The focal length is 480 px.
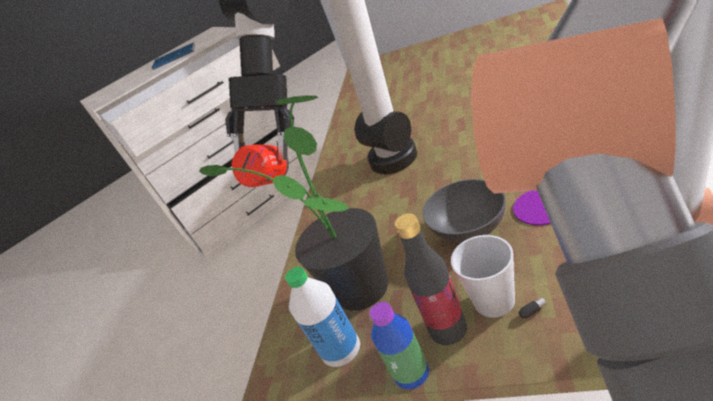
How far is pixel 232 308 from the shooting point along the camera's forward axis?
2.000m

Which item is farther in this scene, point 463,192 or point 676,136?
point 463,192

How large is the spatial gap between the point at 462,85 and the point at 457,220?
58.3cm

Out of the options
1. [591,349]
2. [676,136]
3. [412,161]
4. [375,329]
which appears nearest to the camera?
[591,349]

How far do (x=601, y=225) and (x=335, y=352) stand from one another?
0.608 meters

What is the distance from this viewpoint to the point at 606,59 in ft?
0.680

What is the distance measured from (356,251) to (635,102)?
1.965 feet

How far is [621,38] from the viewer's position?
8.26 inches

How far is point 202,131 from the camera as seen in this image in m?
2.208

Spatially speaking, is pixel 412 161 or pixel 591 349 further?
pixel 412 161

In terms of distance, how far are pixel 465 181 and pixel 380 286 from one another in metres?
0.271

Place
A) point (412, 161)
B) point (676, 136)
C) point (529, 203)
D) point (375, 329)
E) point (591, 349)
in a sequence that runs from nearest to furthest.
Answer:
point (591, 349), point (676, 136), point (375, 329), point (529, 203), point (412, 161)

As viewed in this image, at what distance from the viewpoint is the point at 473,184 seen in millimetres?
940

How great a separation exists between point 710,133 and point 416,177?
2.328 feet

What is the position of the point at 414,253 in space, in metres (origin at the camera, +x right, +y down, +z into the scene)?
(0.077, 0.071, 0.646)

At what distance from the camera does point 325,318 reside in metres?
0.720

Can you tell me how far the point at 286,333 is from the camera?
0.876 meters

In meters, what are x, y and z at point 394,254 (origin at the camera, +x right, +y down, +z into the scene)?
(0.073, 0.104, 0.939)

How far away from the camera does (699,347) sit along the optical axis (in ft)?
0.632

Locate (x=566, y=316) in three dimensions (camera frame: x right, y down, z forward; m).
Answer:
(0.307, 0.169, 0.707)

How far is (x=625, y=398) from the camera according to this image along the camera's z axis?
21.4 centimetres

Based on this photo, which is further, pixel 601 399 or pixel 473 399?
pixel 601 399

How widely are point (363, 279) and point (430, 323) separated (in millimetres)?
142
